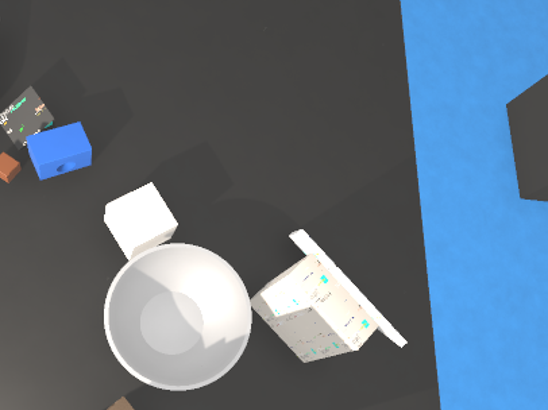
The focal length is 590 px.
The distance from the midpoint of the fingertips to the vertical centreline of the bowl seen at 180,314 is 0.136 meters.
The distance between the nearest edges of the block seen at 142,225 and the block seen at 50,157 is 0.069 meters.
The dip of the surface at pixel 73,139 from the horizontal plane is 0°.
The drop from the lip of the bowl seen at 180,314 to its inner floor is 0.059 meters.
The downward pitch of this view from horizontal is 63°.
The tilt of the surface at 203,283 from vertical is 41°.
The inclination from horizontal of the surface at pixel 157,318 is 0°.
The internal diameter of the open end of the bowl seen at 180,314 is 0.152 meters.
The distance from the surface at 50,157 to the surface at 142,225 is 0.129 meters.
